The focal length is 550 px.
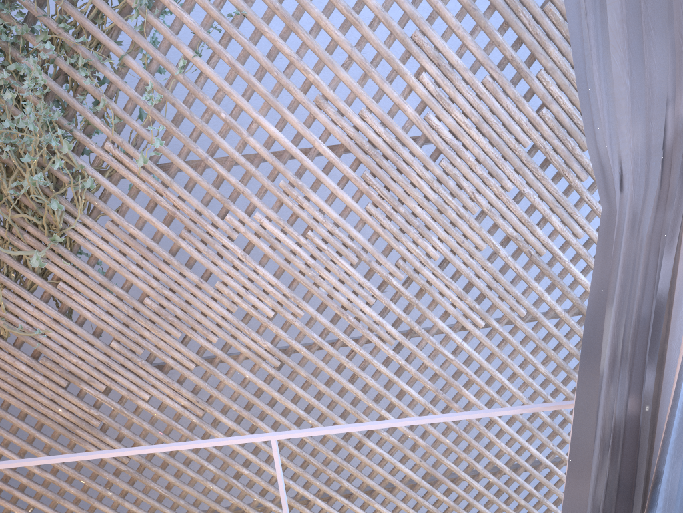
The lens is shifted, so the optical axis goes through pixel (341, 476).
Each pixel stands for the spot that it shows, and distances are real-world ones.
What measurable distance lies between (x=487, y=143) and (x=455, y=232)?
35 cm

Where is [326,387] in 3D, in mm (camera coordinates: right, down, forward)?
(-69, -417, 2537)

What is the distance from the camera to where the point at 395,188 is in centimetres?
224

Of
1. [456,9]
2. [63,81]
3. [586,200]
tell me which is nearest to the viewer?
[63,81]

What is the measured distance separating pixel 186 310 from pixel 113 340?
1.19 feet

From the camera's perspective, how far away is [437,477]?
110 inches

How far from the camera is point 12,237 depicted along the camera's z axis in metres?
2.14

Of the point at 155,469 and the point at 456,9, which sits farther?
the point at 456,9

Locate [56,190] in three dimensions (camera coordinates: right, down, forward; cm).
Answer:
(-112, -112, 215)

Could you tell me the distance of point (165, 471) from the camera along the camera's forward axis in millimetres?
2613

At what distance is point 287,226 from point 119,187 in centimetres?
171

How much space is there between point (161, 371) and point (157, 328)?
9.1 inches

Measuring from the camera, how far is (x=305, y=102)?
2.08m

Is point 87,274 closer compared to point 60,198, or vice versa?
point 60,198

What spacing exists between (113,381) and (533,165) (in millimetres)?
2001

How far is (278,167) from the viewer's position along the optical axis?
85.0 inches

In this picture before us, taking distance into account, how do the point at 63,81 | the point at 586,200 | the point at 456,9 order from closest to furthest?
the point at 63,81, the point at 586,200, the point at 456,9

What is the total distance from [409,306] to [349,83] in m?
0.87

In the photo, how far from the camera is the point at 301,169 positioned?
222 centimetres

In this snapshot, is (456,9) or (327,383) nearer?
(327,383)

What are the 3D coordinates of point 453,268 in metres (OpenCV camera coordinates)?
(0.72, -1.34, 3.52)

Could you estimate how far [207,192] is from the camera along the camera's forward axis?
2219 millimetres

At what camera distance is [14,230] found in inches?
84.0
